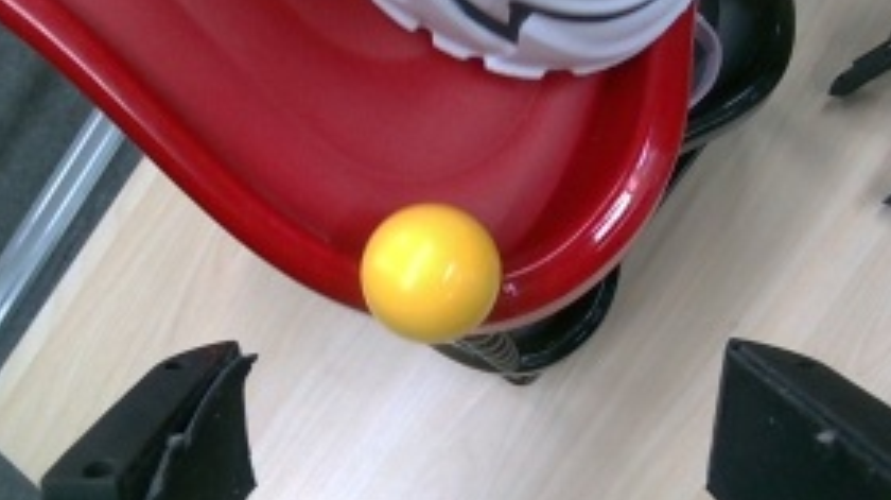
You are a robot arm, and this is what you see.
the ball at (x=431, y=269) span across: 3.1 cm
the ball at (x=431, y=269) range from camera: 14.7 cm
